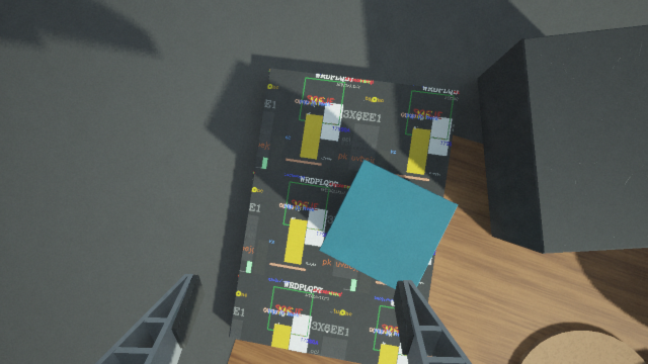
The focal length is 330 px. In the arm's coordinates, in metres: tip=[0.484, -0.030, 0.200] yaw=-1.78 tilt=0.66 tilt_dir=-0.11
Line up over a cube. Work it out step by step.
Cube: at (388, 226)
Where the gripper would land if lowered straight down: (323, 241)
Error right in the picture ~ 0.039 m
Error up in the picture ~ 0.018 m
Picture right, in the arm's axes = (cos(yaw), sin(yaw)) = (cos(-1.78), sin(-1.78)) = (-0.208, -0.978)
Picture up, in the arm's axes = (-sin(yaw), cos(yaw)) = (0.978, -0.208)
Move = error right * picture right + error up * picture up = 0.039 * (-0.208, -0.978) + 0.018 * (0.978, -0.208) = (0.009, -0.042) m
Target = tip + move = (0.484, -0.030) + (0.009, -0.042) = (0.493, -0.072) m
Length of the move = sqrt(0.009**2 + (-0.042)**2) = 0.043 m
Lined up before moving (within 0.02 m)? 0.043 >= 0.02, so no
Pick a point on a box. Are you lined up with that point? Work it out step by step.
Box: at (568, 142)
Where the gripper would land if lowered straight down: (323, 241)
Error right in the picture ~ 0.132 m
Error up in the picture ~ 0.066 m
Picture right, in the arm's axes = (cos(yaw), sin(yaw)) = (cos(-1.78), sin(-1.78)) = (-0.208, -0.978)
Picture up, in the arm's axes = (-sin(yaw), cos(yaw)) = (0.978, -0.208)
Move = error right * picture right + error up * picture up = 0.132 * (-0.208, -0.978) + 0.066 * (0.978, -0.208) = (0.037, -0.143) m
Target = tip + move = (0.484, -0.030) + (0.037, -0.143) = (0.521, -0.173) m
Length of the move = sqrt(0.037**2 + (-0.143)**2) = 0.148 m
Lined up (within 0.02 m)? 0.148 >= 0.02, so no
